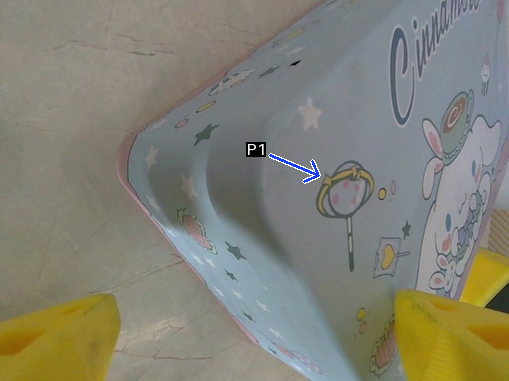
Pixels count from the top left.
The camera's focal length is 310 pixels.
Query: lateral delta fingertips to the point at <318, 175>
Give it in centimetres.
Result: right: 1.3 cm
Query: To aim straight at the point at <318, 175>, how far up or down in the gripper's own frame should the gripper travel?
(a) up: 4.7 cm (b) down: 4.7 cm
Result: a
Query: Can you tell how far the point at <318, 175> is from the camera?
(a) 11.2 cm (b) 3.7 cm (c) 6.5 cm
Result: c
